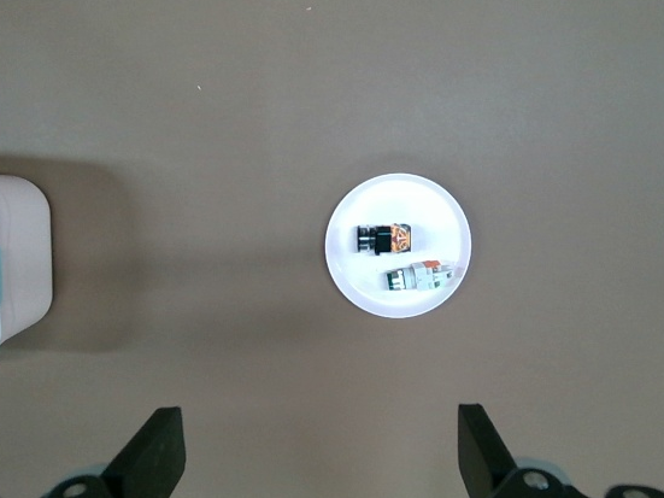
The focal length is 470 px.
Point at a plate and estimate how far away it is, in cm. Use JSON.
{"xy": [403, 199], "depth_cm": 59.6}
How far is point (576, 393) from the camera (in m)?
0.632
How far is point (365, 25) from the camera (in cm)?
57.0
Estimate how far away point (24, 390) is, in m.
0.640
